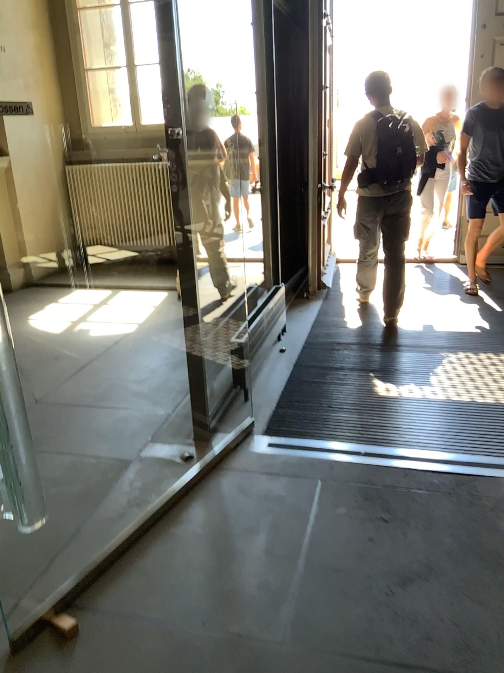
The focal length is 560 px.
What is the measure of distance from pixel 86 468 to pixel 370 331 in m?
2.32

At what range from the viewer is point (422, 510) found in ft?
7.25

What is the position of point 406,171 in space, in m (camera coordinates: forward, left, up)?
(3.94, -1.09, 1.10)

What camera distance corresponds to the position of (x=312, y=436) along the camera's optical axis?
2805mm

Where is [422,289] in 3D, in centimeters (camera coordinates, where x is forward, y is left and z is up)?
(499, -152, 35)

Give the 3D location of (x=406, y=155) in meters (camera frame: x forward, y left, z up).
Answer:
(3.91, -1.08, 1.21)

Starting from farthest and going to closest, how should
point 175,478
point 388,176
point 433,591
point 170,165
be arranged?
point 388,176
point 175,478
point 170,165
point 433,591

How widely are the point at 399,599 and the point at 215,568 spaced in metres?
0.62

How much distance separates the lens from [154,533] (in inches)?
84.1

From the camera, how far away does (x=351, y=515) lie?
2.19 metres

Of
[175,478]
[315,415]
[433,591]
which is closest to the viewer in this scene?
[433,591]

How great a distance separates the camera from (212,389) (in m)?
3.28

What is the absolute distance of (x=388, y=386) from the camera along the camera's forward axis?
329cm

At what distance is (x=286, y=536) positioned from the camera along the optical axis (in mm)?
2100

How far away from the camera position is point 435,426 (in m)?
2.84

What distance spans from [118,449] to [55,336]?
1.79 m

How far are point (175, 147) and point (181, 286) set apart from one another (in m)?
0.60

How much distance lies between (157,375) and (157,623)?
1.98 metres

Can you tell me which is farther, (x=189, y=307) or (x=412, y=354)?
(x=412, y=354)

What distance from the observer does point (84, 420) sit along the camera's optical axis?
3.07 m

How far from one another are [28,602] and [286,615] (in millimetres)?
824

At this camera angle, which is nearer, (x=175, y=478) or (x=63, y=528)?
(x=63, y=528)

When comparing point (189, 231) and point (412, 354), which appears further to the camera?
point (412, 354)
